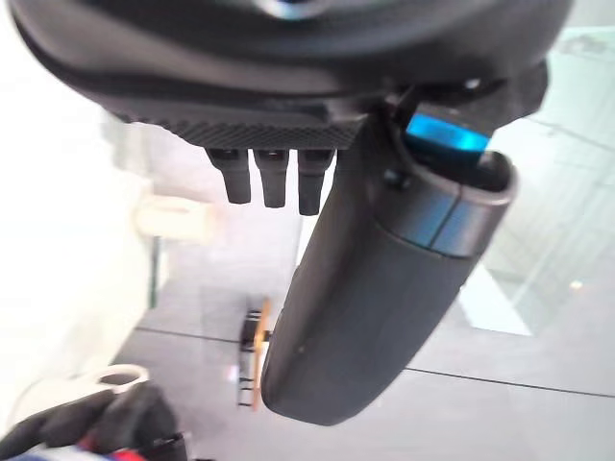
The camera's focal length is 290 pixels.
Query: please estimate depth for the spot at pixel (451, 295)
In cm, please.
Result: Approx. 6.4 centimetres.
Query: I need to know if the spot at pixel (97, 202) is closer than 30 centimetres to the camera. (yes/no)
Result: No.
Query: Depth reading at the spot at pixel (565, 248), in cm?
Result: Approx. 71.5 centimetres.
Query: Which of these two is further from the camera: the spot at pixel (135, 219), the spot at pixel (361, 212)?
Result: The spot at pixel (135, 219).
Query: I'd like the distance from the camera to the spot at pixel (118, 285). In cm, please.
Result: Approx. 52.6 centimetres.
